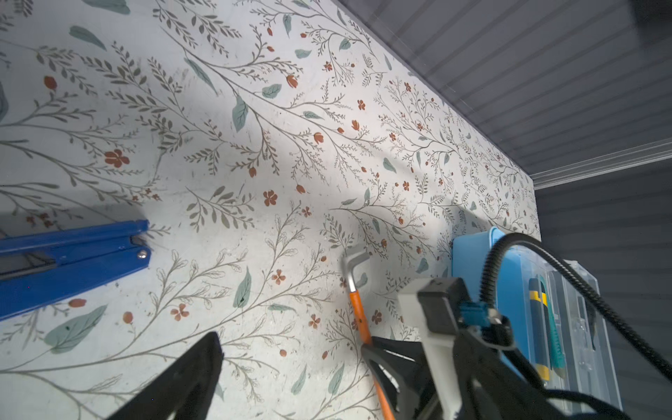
Do you disagree or agree: the gripper isn't to the right of the blue stapler in the wrist camera image.
disagree
First claim: the orange-handled pick is closer to the camera than the blue stapler. Second claim: the blue stapler is closer to the camera than the orange-handled pick. Which should be rejected, the first claim or the second claim?
the first claim
Moving straight at a fixed speed, which of the blue stapler or the orange-handled pick would take the camera fewer seconds to touch?
the blue stapler
Which way should the blue stapler slide to get closer to the centre of the photo, right or left?
right
